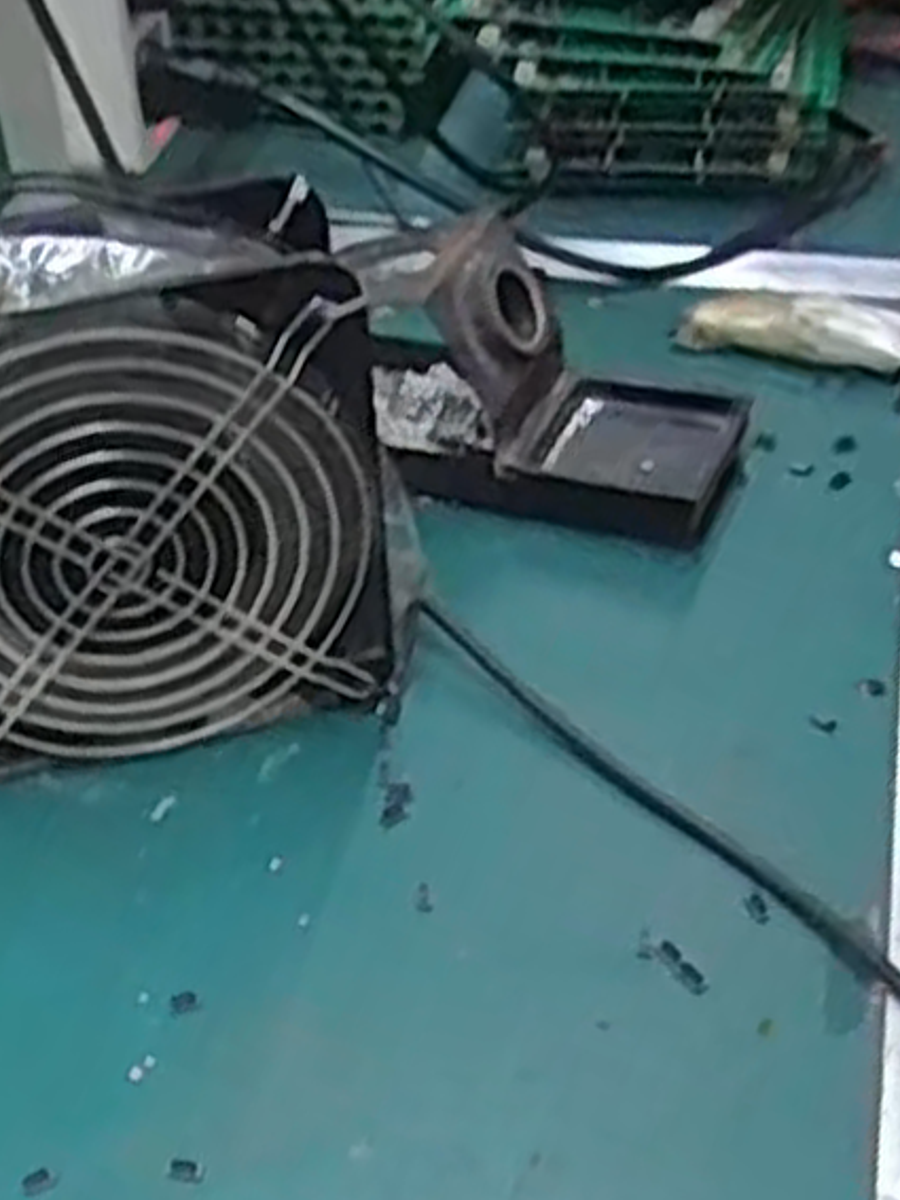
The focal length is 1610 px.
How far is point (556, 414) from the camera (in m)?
0.516
